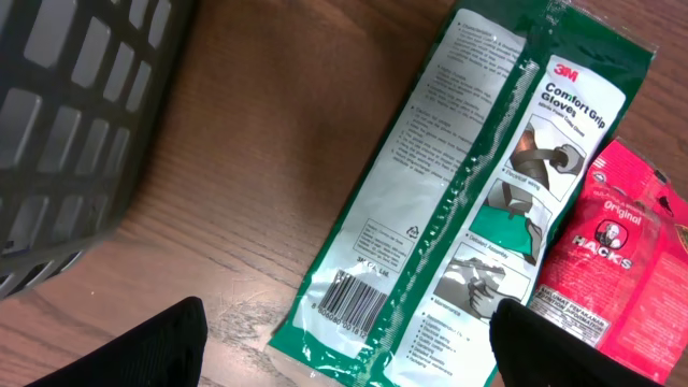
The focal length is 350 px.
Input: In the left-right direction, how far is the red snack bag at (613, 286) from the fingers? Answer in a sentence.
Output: Taken left-right from the claw, the red snack bag at (613, 286) is located 16.5 cm to the right.
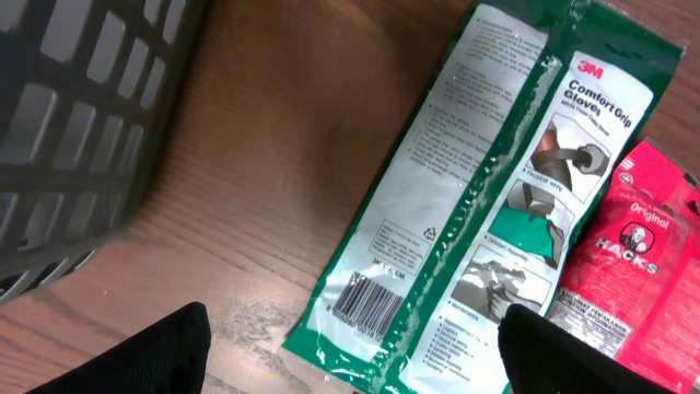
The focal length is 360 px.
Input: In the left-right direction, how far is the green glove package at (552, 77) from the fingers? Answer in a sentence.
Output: Taken left-right from the claw, the green glove package at (552, 77) is located 12.9 cm to the right.
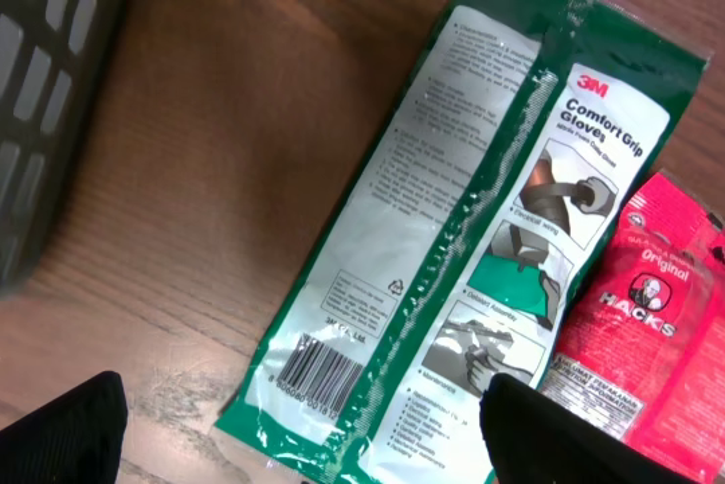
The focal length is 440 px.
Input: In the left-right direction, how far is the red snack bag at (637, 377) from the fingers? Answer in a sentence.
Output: Taken left-right from the claw, the red snack bag at (637, 377) is located 16.4 cm to the right.
